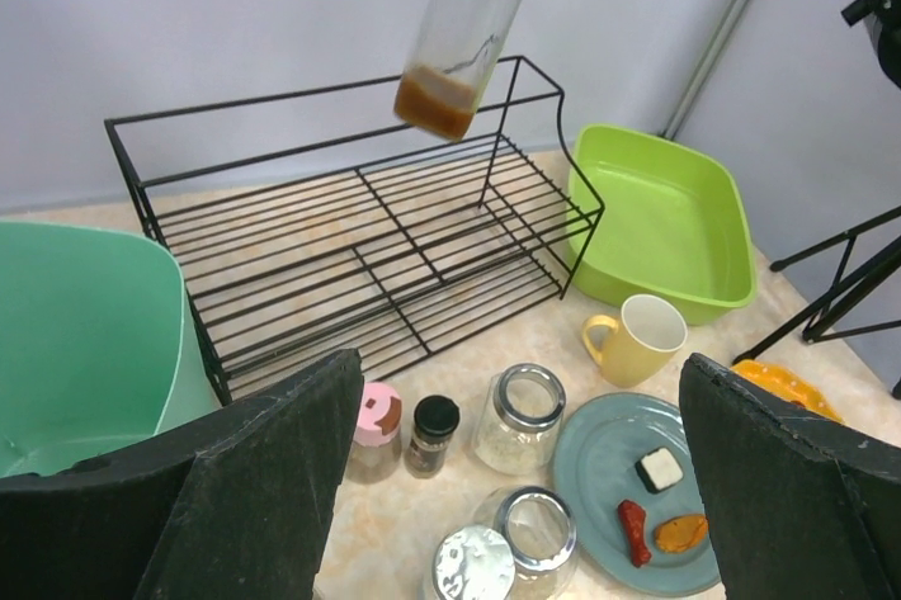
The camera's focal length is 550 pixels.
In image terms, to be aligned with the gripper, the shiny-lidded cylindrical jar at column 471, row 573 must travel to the right.
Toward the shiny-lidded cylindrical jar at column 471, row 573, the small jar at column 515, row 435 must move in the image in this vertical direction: down.
